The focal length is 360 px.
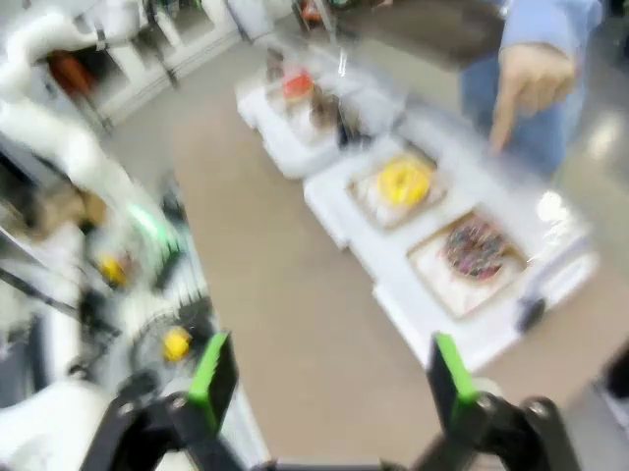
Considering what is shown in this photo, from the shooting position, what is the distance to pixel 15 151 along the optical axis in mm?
2817

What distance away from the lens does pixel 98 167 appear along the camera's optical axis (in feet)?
2.67

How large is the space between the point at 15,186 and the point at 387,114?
15.603 feet

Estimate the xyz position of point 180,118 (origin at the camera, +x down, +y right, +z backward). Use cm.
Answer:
(-117.3, -126.2, -301.9)

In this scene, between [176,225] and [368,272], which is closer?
[368,272]

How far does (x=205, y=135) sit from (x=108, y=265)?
1.596 ft

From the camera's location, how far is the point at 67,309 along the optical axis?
24.73 inches

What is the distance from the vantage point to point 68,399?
345mm

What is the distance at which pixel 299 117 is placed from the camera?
2.759ft

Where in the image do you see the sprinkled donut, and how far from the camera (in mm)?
(475,248), 513 mm

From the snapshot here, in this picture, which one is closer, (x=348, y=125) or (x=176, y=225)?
(x=348, y=125)

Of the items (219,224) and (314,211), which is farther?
(219,224)

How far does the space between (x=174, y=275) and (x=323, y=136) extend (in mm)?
546

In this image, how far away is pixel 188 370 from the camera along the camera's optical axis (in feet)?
2.46

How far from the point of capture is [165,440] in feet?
0.30

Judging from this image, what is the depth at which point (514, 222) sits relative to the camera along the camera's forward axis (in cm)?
51.8

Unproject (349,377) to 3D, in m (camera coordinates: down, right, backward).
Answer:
(0.197, 0.049, -0.500)

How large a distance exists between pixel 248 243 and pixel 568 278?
0.58m
